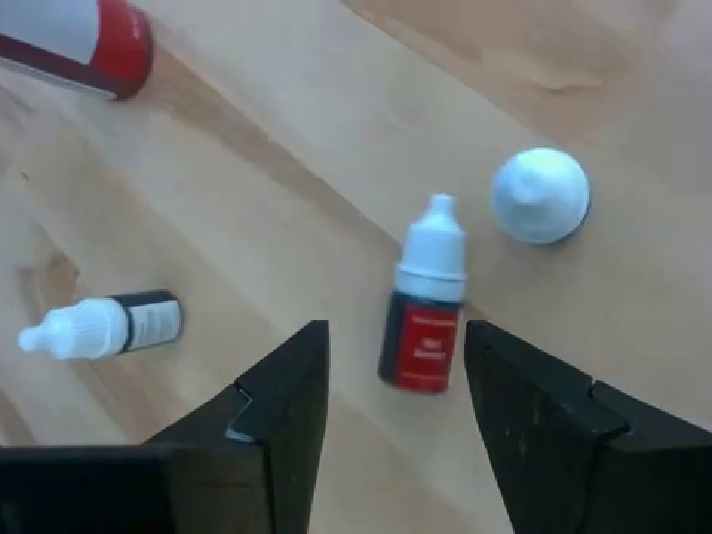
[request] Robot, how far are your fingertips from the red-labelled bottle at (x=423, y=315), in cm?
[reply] 1.0 cm
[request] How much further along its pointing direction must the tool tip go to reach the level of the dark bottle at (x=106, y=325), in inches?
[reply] 1.2 in
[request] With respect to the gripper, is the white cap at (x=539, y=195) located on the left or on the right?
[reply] right
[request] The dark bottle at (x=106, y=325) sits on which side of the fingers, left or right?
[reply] left
